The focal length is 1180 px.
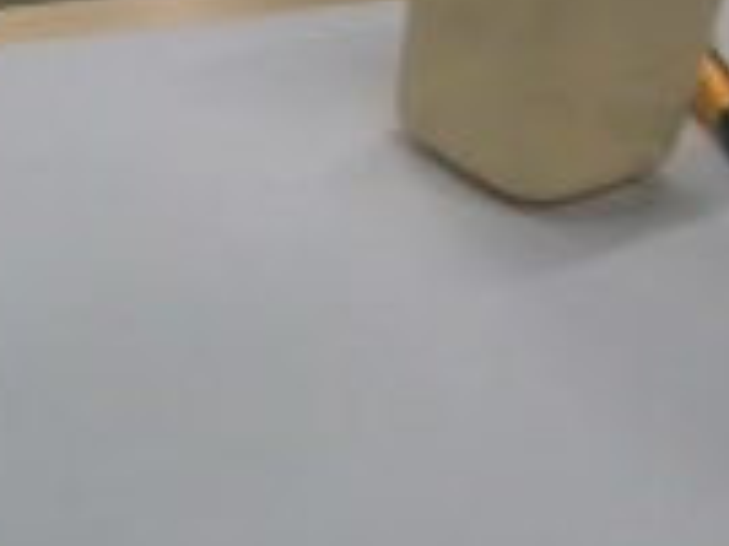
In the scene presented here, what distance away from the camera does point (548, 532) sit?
0.28m

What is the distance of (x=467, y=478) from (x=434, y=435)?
16 mm

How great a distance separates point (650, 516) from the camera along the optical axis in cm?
28.5

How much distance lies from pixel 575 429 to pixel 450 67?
0.14m

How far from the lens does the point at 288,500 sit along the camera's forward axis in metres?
0.27

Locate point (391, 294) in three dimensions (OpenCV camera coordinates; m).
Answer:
(0.007, 0.006, 0.347)

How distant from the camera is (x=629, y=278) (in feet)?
1.23

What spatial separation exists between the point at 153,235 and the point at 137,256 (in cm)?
1.3

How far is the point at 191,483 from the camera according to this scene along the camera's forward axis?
0.880 feet

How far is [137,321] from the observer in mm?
317

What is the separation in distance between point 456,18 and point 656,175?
10.2cm

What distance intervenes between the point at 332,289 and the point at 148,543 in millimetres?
116

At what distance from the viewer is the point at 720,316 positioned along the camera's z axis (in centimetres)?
36.5

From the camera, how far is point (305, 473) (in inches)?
10.91

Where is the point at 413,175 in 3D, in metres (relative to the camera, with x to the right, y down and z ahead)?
(0.015, -0.034, 0.413)

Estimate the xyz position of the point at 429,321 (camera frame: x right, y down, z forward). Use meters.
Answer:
(0.017, 0.014, 0.339)

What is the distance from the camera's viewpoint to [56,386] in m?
0.29
